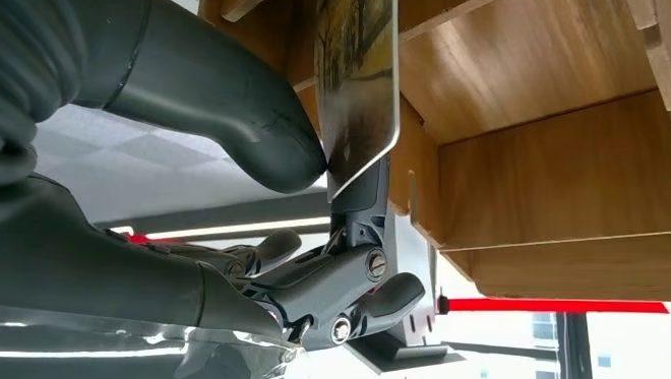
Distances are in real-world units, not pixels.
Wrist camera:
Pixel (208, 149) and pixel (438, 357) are six feet apart.
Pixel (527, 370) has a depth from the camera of eleven feet.
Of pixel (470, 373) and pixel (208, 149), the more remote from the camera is pixel (470, 373).
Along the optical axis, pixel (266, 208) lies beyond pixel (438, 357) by nine feet.
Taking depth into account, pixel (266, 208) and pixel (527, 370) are eight feet apart.
